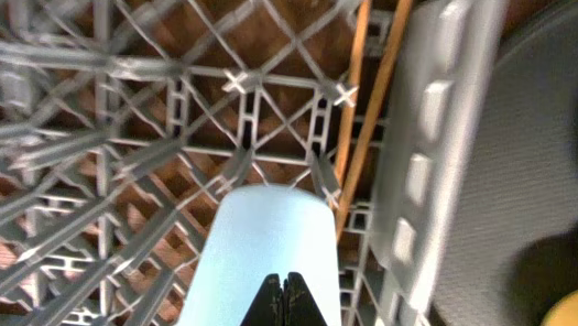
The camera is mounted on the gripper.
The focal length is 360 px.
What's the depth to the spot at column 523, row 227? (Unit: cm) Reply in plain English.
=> Somewhere near 28.2 cm.
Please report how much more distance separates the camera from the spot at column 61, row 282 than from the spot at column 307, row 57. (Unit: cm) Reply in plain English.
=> 4.0 cm, approximately.
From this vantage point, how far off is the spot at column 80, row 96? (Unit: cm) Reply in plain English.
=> Roughly 25.4 cm.
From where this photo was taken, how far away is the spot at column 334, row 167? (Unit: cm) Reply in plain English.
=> 25.6 cm, roughly.
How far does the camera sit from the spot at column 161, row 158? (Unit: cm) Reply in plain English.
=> Somewhere near 24.6 cm.
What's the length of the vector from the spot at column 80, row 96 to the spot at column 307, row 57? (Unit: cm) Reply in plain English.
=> 16.4 cm or so.
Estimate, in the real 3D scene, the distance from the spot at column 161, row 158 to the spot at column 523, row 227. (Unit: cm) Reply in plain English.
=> Close to 28.2 cm.
